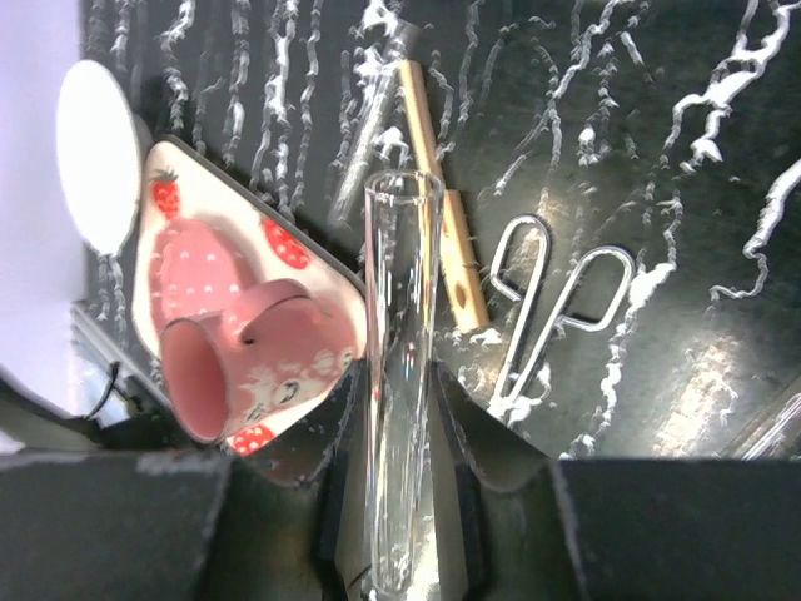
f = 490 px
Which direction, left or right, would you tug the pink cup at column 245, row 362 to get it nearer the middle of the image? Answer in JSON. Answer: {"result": "right"}
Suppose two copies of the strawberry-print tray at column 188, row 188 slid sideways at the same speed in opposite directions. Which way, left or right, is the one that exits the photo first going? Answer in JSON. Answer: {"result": "left"}
